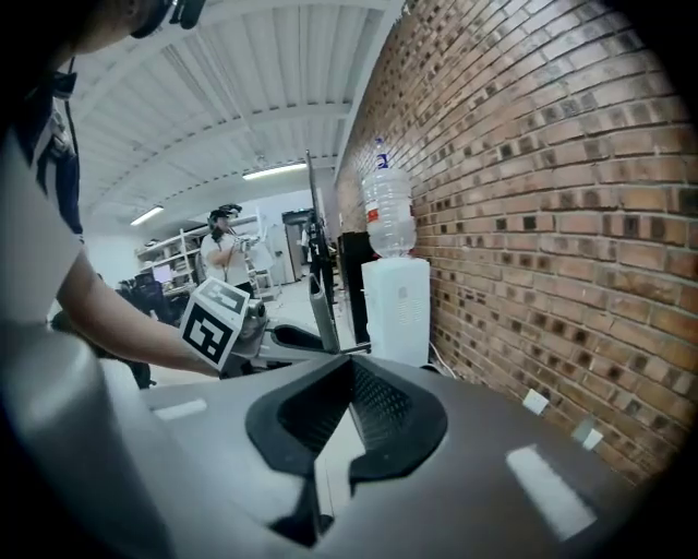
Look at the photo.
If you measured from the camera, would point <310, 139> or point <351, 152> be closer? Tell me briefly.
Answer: Looking at point <310, 139> and point <351, 152>, what sits nearer the lens is point <351, 152>.
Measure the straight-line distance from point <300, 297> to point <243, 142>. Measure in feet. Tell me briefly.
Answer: The actual distance between point <300, 297> and point <243, 142> is close to 9.8 ft.
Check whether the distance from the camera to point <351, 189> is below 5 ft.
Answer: No.
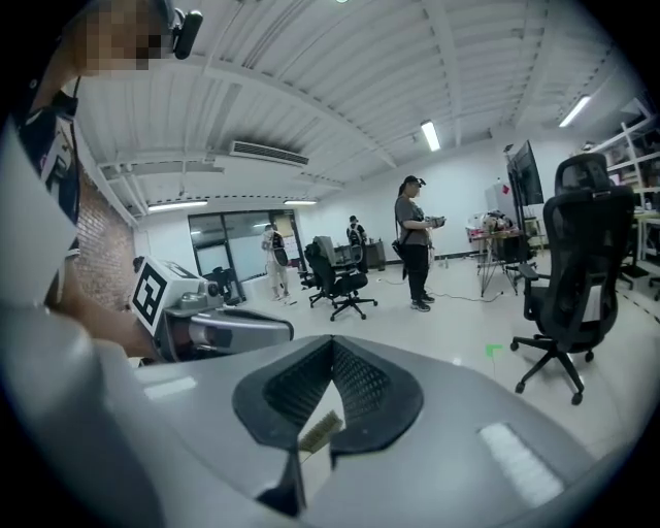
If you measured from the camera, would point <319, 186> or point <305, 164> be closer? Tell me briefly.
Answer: Looking at point <319, 186> and point <305, 164>, what sits nearer the lens is point <305, 164>.
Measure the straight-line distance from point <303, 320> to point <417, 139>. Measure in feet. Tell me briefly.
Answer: The actual distance between point <303, 320> and point <417, 139> is close to 12.7 ft.
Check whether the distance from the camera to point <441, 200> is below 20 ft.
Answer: Yes.
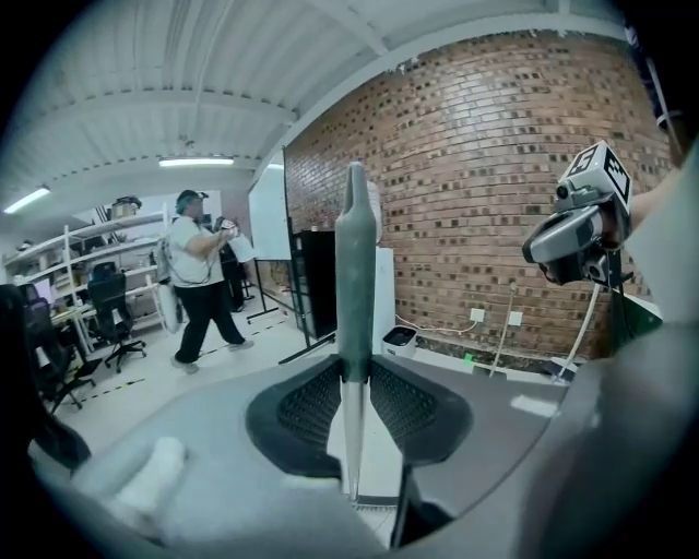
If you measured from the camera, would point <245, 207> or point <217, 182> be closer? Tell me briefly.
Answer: Looking at point <245, 207> and point <217, 182>, what sits nearer the lens is point <217, 182>.
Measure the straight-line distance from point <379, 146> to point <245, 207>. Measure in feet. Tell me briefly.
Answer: The actual distance between point <379, 146> and point <245, 207> is close to 11.7 ft.
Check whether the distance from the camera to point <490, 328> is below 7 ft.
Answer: Yes.
